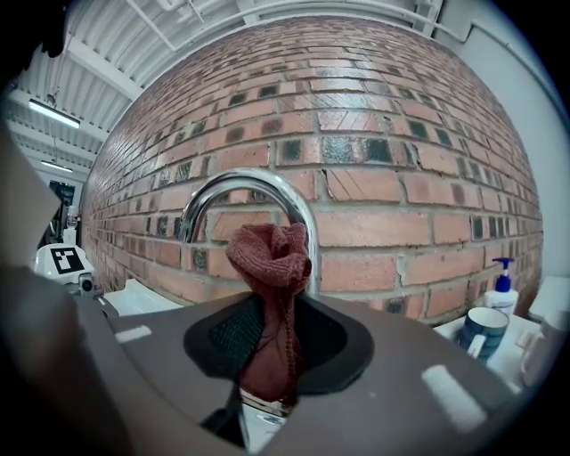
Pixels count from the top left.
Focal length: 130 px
[INFO] measured depth of pixel (264, 175): 11.4 centimeters.
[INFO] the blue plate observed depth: No blue plate in view.
[INFO] direct distance the faucet at (243, 177)–pixel (333, 214): 12.8 centimeters.
[INFO] can see the cloth: Yes.
